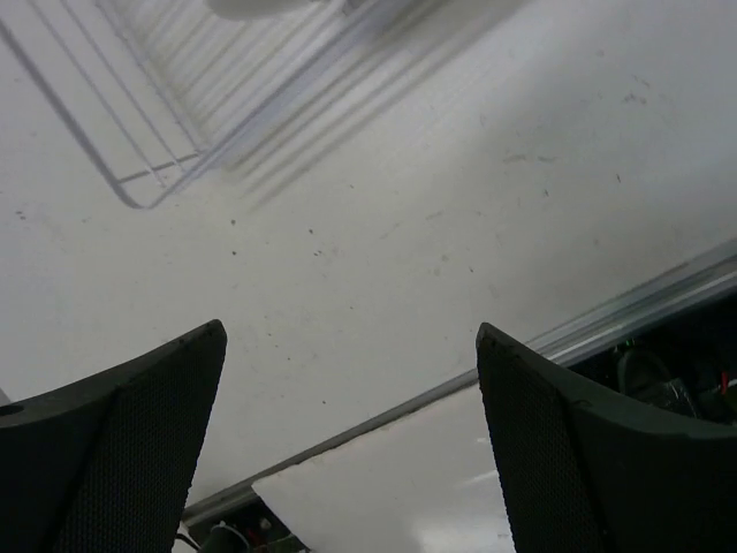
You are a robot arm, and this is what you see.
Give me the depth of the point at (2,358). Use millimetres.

approx. 717 millimetres

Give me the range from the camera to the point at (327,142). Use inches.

approx. 15.6 inches

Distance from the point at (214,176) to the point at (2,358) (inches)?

approx. 22.0 inches

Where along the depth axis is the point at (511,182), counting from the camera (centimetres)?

approx. 36.0 centimetres

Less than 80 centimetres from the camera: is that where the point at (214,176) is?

yes

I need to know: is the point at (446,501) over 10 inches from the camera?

yes

